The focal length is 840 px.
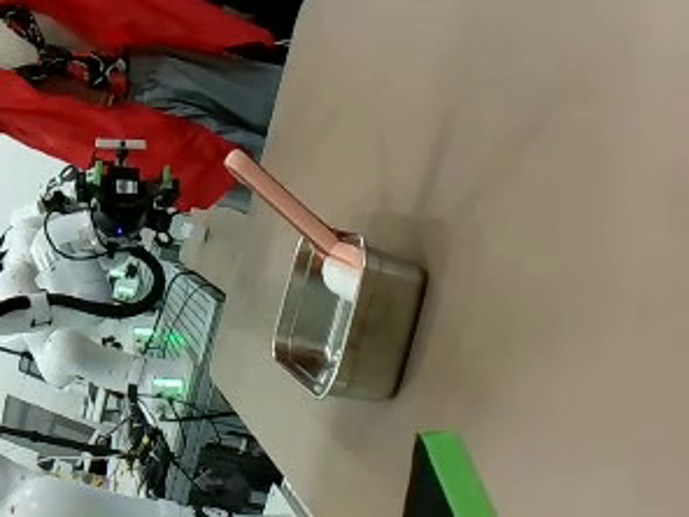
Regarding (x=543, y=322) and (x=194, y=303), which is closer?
(x=543, y=322)

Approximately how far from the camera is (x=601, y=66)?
48.3 centimetres

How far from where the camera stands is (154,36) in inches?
70.88

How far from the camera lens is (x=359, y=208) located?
0.814m

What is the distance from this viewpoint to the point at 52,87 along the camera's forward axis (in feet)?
5.557

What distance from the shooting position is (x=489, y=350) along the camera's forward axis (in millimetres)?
534

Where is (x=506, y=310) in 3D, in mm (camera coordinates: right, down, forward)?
(103, 33, 528)

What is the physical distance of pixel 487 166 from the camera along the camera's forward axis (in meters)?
0.596

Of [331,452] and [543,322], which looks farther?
[331,452]

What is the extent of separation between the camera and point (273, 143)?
122.0 cm

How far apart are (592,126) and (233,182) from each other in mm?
1349

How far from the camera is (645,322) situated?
0.402 metres

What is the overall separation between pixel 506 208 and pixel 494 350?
0.314 feet

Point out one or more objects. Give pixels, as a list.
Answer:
- pan (350, 320)

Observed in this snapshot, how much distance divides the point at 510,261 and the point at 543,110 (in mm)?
100

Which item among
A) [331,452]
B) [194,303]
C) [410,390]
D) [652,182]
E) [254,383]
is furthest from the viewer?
[194,303]

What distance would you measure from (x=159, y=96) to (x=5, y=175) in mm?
3475

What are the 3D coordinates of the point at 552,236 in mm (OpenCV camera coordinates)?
(125, -13, 498)
